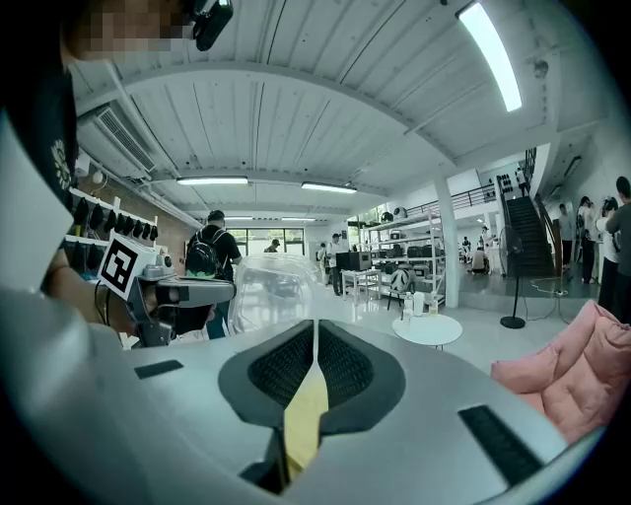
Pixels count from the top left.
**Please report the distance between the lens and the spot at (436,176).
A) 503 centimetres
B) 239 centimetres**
B)

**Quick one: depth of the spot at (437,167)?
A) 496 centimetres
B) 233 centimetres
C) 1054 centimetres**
B)

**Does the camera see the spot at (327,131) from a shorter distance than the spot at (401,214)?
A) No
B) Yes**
B)

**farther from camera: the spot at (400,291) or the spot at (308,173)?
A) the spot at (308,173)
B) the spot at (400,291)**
A)

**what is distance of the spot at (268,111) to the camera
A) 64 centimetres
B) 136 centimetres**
B)

